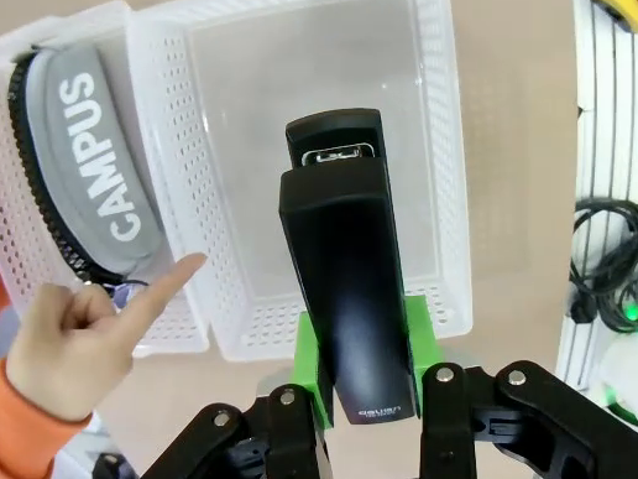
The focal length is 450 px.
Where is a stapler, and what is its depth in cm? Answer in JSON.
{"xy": [344, 285], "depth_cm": 11.5}
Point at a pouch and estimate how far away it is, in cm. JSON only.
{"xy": [88, 166], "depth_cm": 32.7}
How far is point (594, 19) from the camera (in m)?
0.451
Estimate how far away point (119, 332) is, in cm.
23.8
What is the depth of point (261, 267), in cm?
41.1
